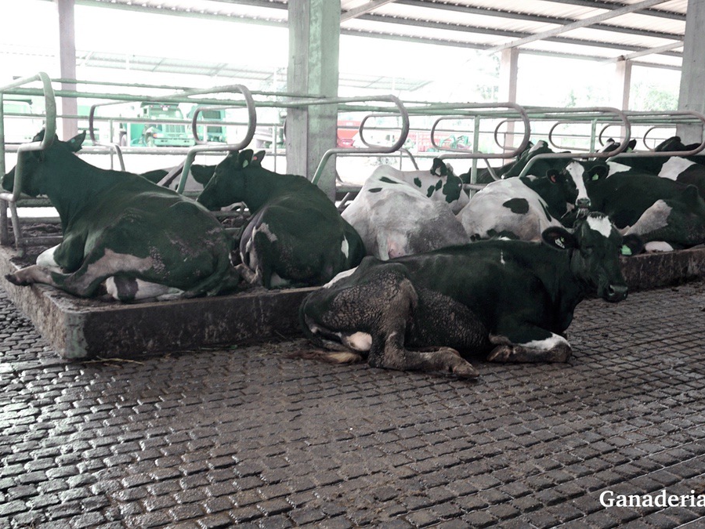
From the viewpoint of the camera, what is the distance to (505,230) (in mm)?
6724

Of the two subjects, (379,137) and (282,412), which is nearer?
(282,412)

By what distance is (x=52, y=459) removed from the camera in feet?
9.51

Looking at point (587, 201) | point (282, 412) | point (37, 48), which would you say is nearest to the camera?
point (282, 412)

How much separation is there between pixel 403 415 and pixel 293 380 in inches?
28.5

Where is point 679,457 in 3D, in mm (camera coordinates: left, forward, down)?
(-1389, 3110, 818)

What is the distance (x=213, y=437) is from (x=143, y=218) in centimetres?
200

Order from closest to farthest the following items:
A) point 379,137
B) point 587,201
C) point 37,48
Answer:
point 587,201 < point 37,48 < point 379,137

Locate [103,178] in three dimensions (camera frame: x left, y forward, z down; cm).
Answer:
(184, 541, -63)

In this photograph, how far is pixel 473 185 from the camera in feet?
26.5

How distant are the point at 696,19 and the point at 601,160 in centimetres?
589

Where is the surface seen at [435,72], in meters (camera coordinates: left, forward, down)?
(-3.51, 30.87, -8.08)

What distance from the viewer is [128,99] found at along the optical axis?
6024 millimetres

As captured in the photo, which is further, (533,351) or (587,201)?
(587,201)

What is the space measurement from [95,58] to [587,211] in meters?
23.4

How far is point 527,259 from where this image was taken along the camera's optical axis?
4.54 metres

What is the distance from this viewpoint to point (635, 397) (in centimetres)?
384

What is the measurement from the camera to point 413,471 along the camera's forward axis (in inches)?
114

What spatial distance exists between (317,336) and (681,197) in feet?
16.0

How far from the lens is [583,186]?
24.7 ft

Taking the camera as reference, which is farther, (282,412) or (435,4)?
(435,4)

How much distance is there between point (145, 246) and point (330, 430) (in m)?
1.98

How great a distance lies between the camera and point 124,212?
15.5 ft
